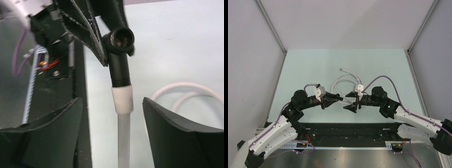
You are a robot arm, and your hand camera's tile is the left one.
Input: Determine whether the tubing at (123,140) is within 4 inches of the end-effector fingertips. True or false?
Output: true
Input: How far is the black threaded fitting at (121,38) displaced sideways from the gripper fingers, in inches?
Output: right 0.3 inches
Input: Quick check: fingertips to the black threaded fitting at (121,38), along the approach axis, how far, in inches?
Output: 1.2 inches
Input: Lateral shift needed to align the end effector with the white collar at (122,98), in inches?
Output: right 0.4 inches
